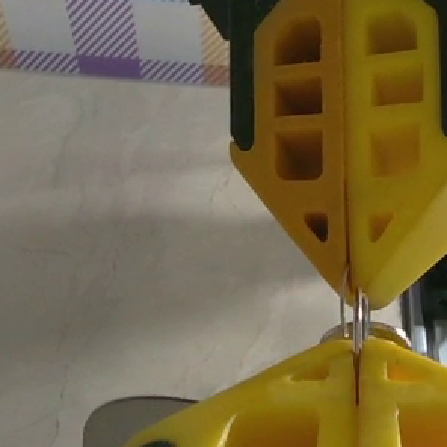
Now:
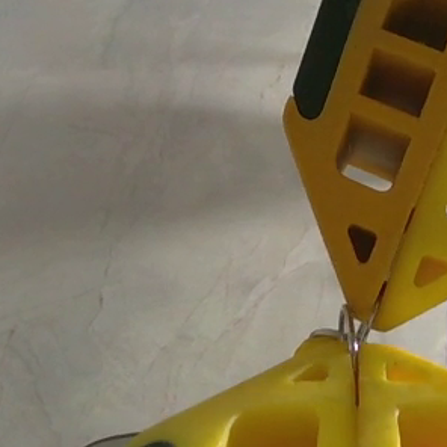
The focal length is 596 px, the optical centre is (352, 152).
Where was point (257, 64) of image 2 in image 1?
[205, 169]
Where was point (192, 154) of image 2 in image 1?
[145, 265]
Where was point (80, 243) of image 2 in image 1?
[36, 368]
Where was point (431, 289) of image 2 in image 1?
moved
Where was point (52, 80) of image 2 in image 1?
[3, 205]
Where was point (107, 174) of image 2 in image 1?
[62, 294]
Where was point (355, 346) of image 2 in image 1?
on the gripper
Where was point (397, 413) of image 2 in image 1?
on the gripper
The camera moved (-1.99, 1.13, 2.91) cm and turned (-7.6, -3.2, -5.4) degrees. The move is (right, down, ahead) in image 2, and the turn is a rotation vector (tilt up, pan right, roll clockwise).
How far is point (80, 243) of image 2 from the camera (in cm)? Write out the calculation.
Same point in image 1: (36, 368)
Lens distortion: small
With the camera's turn undone = (36, 368) rotated by (7.6, 3.2, 5.4) degrees = (73, 251)
Shift in y = 251 − 243 = 8 px, too small to triangulate
Depth ≈ 42.4 cm
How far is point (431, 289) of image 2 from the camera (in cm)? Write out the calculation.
Same point in image 1: it moved, so can't triangulate
Depth ≈ 9.8 cm
